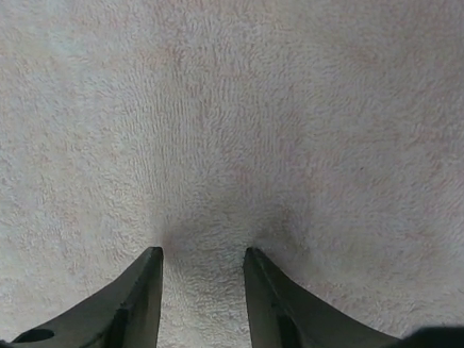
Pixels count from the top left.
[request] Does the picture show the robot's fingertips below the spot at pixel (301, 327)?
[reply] No.
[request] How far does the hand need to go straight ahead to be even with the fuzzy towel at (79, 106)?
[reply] Still 51 millimetres.
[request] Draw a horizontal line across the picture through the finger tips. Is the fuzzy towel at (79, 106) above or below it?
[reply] The fuzzy towel at (79, 106) appears above the finger tips in the picture.
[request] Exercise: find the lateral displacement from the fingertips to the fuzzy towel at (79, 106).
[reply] It's 47 millimetres to the left.
